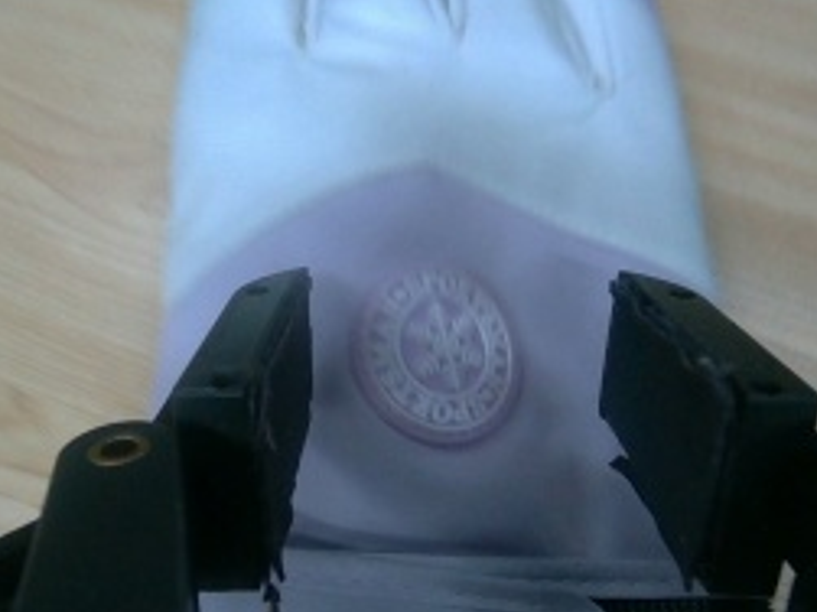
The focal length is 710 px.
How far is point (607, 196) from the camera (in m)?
0.131
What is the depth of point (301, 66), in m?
0.135
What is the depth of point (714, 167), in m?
0.167
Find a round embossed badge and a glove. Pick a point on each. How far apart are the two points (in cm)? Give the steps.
Round embossed badge: pixel (434, 349), depth ≈ 10.4 cm
Glove: pixel (434, 151), depth ≈ 12.7 cm
Difference in the image plane ≈ 3.4 cm
Depth difference = 12.7 − 10.4 = 2.3 cm
Total distance = √(difference in the image plane² + depth difference²) = √(3.4² + 2.3²) = 4.1 cm
